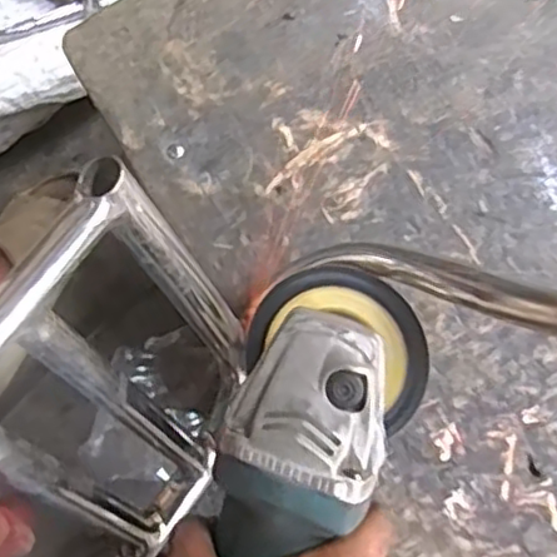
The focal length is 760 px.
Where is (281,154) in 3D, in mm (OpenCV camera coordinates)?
(1, -82, 490)

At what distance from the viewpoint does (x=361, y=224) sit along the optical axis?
1.583 ft

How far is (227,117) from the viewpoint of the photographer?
49.5cm

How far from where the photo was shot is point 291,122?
0.495 meters

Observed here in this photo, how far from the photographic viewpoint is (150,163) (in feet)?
1.601

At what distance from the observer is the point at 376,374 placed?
37.2 cm

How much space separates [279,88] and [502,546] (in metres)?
0.297

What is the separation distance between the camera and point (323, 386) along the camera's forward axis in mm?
369

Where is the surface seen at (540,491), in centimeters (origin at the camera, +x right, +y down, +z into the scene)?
(14.0, 11.2, 45.2)

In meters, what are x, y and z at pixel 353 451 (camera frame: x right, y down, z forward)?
(0.032, 0.075, 0.362)

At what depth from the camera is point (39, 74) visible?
803 millimetres

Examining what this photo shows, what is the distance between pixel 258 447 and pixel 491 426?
0.543 ft

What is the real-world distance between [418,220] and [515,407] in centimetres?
11.9

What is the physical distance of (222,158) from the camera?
0.490 meters

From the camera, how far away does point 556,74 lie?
50.6 cm

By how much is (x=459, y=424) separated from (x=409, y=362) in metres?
0.057
